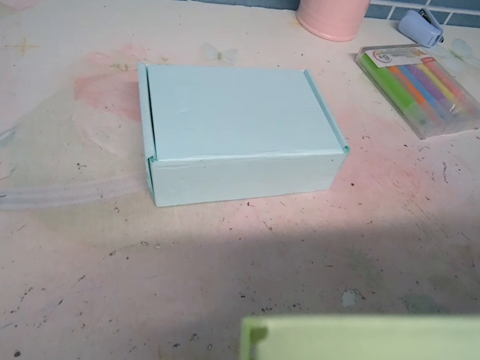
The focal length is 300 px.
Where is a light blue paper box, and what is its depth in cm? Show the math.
Pixel: (241, 131)
Edges: (143, 135), (334, 120)
Apparent size = sqrt((334 - 143)**2 + (135 - 120)**2) = 192 px
Real size ~ 15.4 cm
Distance = focal length * real size / apparent size = 300 * 15.4 / 192 = 24.1 cm
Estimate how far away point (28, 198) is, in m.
0.218
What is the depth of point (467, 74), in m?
0.442
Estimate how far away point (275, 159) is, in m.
0.226
